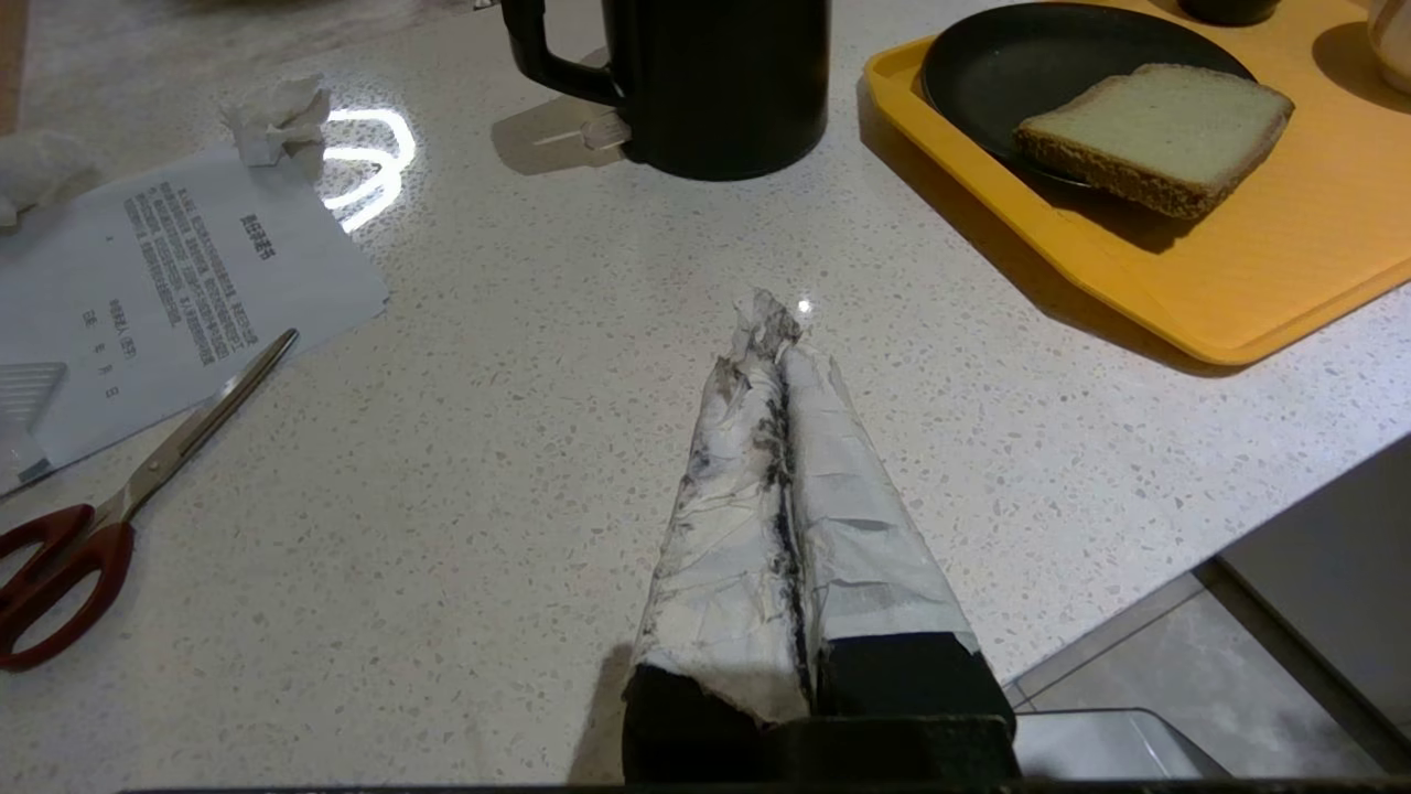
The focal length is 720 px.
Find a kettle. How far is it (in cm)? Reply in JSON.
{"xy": [715, 82], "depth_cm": 40.3}
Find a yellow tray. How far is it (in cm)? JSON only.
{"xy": [1213, 297], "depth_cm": 37.3}
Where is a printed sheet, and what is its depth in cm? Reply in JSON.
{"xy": [176, 287], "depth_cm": 43.9}
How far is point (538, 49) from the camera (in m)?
0.388
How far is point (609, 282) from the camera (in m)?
0.406
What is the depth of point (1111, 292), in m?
0.347
